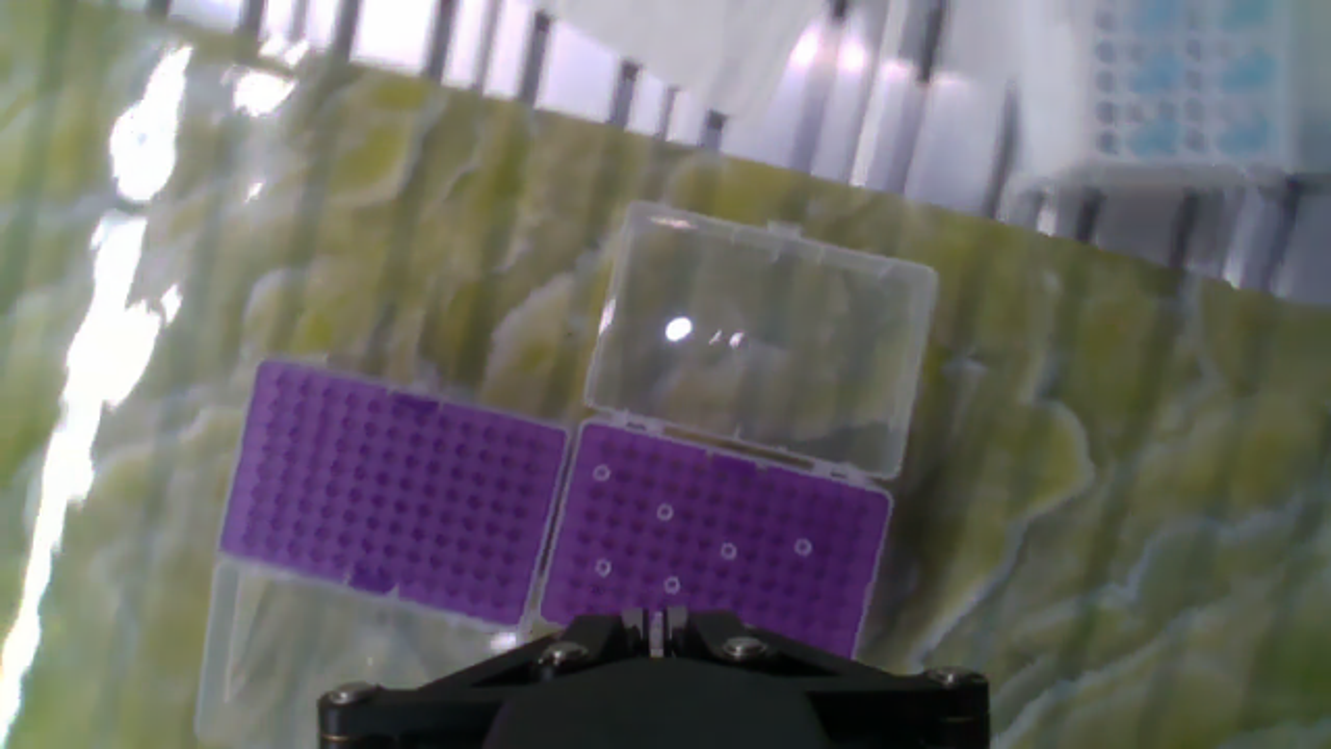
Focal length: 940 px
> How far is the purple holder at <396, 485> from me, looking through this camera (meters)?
0.361m.
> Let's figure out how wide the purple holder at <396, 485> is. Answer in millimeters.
79mm.
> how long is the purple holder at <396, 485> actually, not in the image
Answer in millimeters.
120mm.
